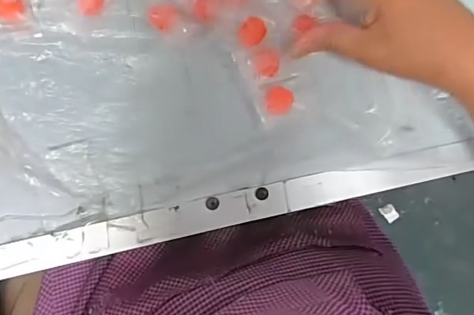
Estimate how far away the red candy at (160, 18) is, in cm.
32.9
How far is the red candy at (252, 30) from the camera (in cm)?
33.0
